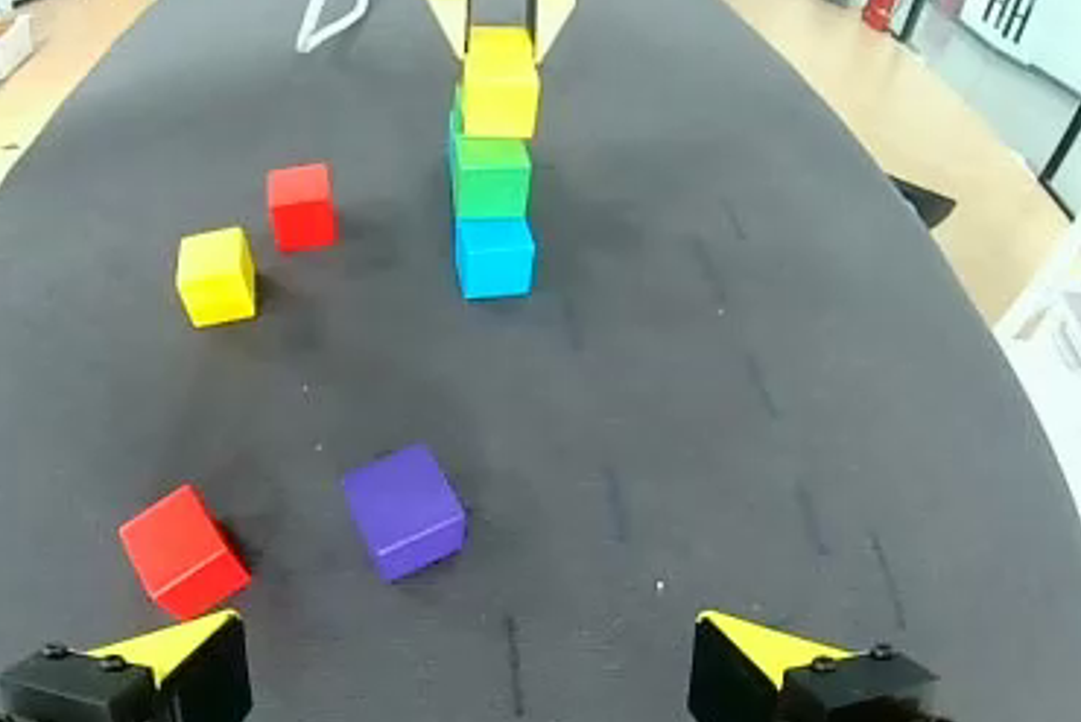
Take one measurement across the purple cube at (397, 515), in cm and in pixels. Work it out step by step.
Physical size ≈ 3.0 cm
Opposite edges: (362, 531), (450, 492)
Apparent size = √((450 - 362)² + (531 - 492)²) = 96 px
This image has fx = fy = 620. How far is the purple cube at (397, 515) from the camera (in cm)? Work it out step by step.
Depth = focal length · physical size / apparent size = 620 · 3.0 / 96 = 19.4 cm
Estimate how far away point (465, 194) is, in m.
0.254
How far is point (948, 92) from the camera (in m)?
2.663
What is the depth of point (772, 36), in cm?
257.2
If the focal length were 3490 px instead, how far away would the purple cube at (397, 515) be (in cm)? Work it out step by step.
Depth = focal length · physical size / apparent size = 3490 · 3.0 / 96 = 109.1 cm
